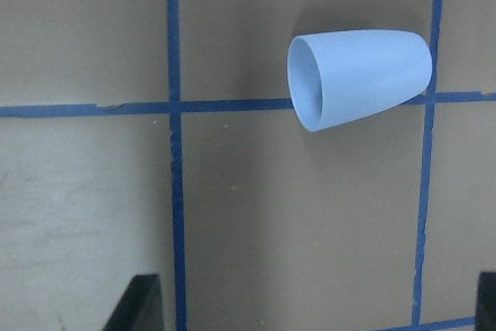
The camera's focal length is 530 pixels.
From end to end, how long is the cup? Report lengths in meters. 0.118 m
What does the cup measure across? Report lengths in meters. 0.069 m
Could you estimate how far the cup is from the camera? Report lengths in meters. 0.400 m
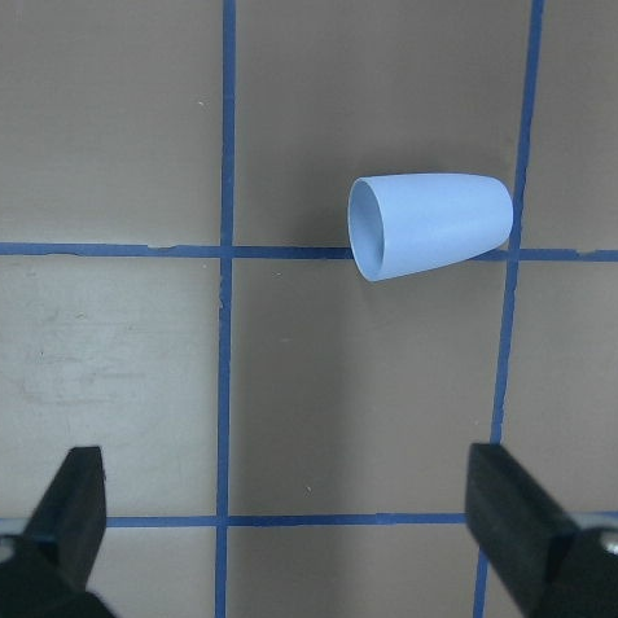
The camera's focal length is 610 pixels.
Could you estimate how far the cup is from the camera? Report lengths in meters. 0.425 m
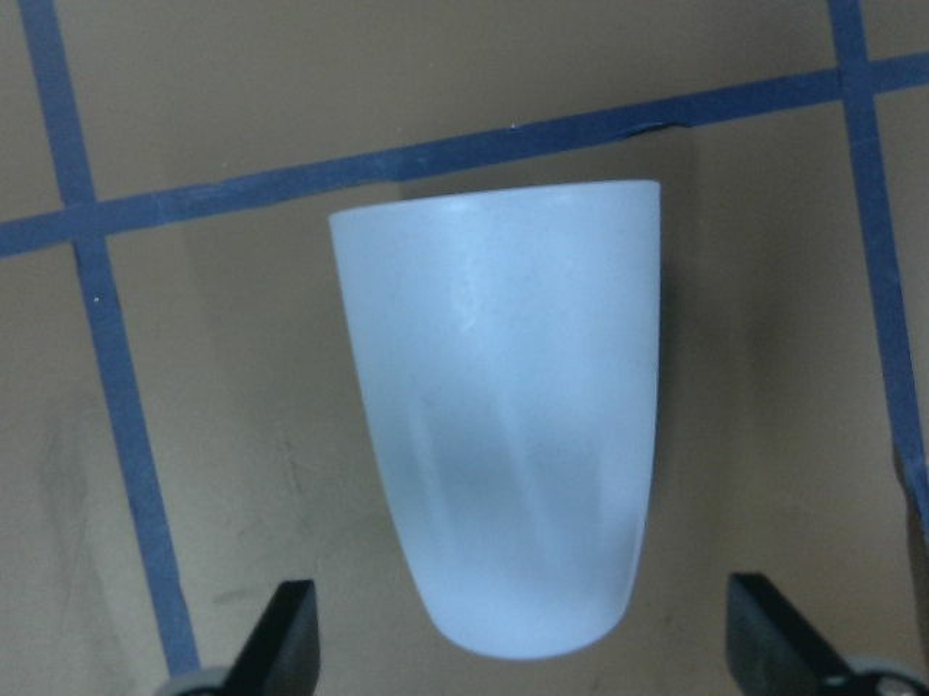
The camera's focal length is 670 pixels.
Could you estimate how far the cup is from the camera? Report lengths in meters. 0.131 m
